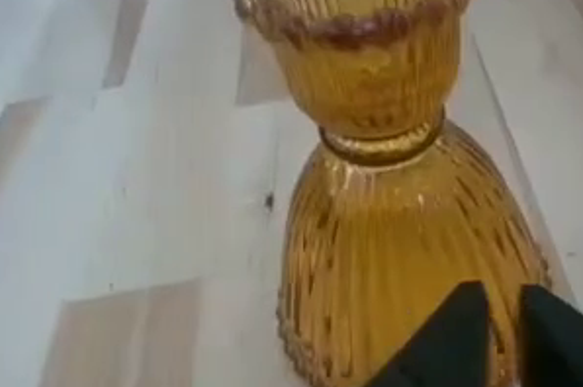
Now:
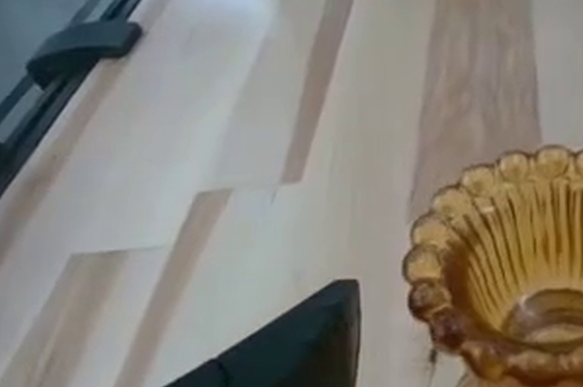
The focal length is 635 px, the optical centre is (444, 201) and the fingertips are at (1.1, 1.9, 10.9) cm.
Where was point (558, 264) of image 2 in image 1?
[368, 2]
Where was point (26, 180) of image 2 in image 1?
out of view
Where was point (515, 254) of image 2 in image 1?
out of view
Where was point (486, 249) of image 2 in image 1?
out of view
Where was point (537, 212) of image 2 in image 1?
out of view
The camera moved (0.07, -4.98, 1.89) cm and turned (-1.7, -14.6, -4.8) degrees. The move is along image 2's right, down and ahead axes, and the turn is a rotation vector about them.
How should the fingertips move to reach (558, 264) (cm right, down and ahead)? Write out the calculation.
Same point in image 1: (368, 2)
Lens distortion: small
Without the rotation = (368, 2) rotated by (1.7, 14.6, 4.8) degrees = (549, -19)
Disparity in y = -19 - 264 = -283 px
Pixels from centre = -19 - 201 = -220 px
Depth = (focal length × move down - pixels from centre × move ahead) / disparity = (635 × (-4.98) - (-220) × 1.89) / (-283) = (-3162.3 - (-415.8)) / (-283) = -2746.5 / (-283) = 9.7 cm
Right of the camera = (x - centre x) × depth / focal length = (558 - 444) × 9.7 / 635 = 1.7 cm
Down from the camera = (y - centre y) × depth / focal length = (264 - 201) × 9.7 / 635 = 1.0 cm
From the fingertips = (right, down, depth) - fingertips = (1.7, 1.0, 9.7) - (1.1, 1.9, 10.9) = (0.6, -0.9, -1.2) cm
Would closing now pinch that exact spot? maybe
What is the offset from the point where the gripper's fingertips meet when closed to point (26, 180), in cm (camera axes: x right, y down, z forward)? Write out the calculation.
Same point in image 1: out of view, so can't triangulate
Depth by eye ≈ 27.1 cm
Right of the camera ≈ -18.0 cm
Down from the camera ≈ -0.9 cm
From the fingertips = (right, down, depth) - fingertips = (-18.0, -0.9, 27.1) - (1.1, 1.9, 10.9) = (-19.1, -2.8, 16.2) cm
Would closing now pinch that exact spot? no
